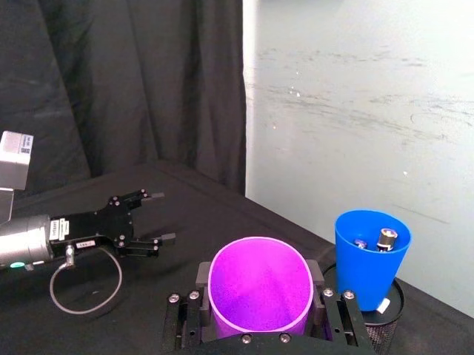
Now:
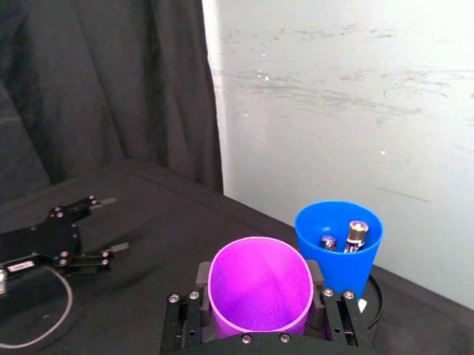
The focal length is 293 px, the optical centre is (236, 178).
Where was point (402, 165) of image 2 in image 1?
[423, 186]
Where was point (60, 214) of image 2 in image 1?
[117, 203]
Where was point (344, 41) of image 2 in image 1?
[376, 67]
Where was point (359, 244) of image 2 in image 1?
[388, 248]
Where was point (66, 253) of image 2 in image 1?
[123, 236]
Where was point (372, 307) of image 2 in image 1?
[395, 306]
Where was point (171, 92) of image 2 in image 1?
[206, 101]
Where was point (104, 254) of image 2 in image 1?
[155, 241]
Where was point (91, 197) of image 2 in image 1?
[142, 191]
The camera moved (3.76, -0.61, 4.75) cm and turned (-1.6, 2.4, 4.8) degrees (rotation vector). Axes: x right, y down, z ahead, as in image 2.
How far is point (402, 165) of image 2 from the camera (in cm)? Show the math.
In image 1: (423, 186)
Lens distortion: small
With the camera's turn undone = (423, 186) rotated by (1.6, -2.4, -4.8) degrees = (406, 163)
Shift in x = 406 - 402 = 4 px, too small to triangulate
Depth by eye: about 62.1 cm
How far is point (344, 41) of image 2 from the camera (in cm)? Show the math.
In image 1: (376, 67)
Lens distortion: small
With the camera's turn undone = (376, 67) rotated by (1.6, -2.4, -4.8) degrees = (353, 49)
Shift in x = 353 - 344 = 9 px, too small to triangulate
Depth by eye: about 60.2 cm
